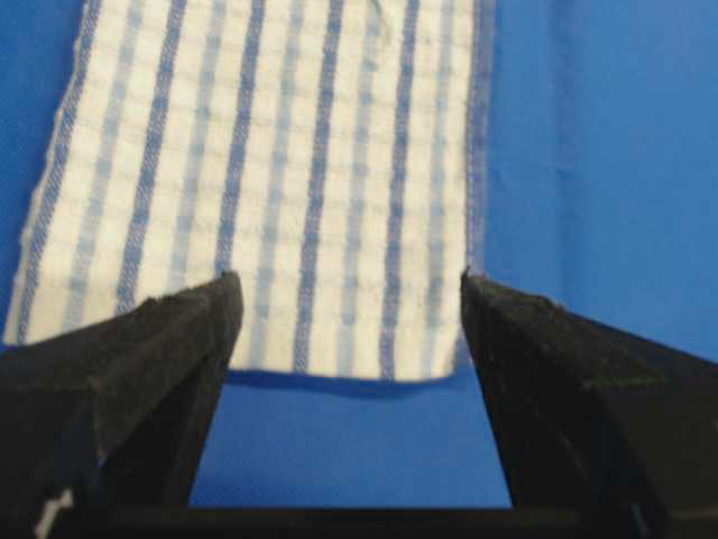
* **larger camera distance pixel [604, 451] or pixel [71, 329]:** Pixel [71, 329]
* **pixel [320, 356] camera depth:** 220 millimeters
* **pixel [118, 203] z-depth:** 217 millimeters
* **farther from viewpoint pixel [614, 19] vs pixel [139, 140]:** Pixel [614, 19]
